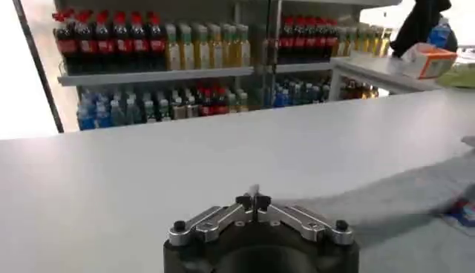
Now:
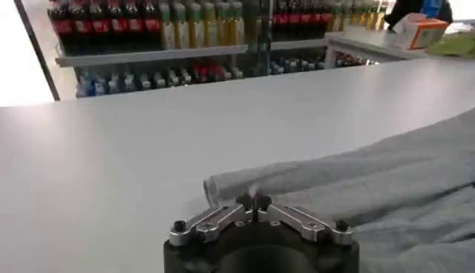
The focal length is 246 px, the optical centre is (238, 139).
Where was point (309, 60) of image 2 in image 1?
[313, 83]
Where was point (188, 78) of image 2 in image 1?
[192, 98]
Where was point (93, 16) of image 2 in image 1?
[99, 36]
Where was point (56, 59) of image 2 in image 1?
[59, 78]
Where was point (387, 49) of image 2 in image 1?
[396, 77]
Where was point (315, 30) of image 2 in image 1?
[321, 53]
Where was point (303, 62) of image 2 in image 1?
[307, 85]
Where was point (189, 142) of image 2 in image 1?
[198, 193]
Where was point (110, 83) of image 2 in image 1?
[112, 102]
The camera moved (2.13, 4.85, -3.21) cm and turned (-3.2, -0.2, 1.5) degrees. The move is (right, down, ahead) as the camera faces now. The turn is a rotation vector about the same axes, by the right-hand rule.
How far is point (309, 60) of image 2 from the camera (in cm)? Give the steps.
In image 1: (313, 83)
Lens distortion: small
Corrected for the turn = (313, 83) rotated by (3.2, 0.2, -1.5) degrees = (313, 66)
Disparity in y = 66 - 60 = 6 px, too small to triangulate
Depth by eye ~ 159.7 cm
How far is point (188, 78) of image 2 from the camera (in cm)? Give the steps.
In image 1: (192, 98)
Lens distortion: small
Corrected for the turn = (192, 98) rotated by (3.2, 0.2, -1.5) degrees = (191, 85)
Disparity in y = 85 - 78 = 7 px, too small to triangulate
Depth by eye ~ 129.7 cm
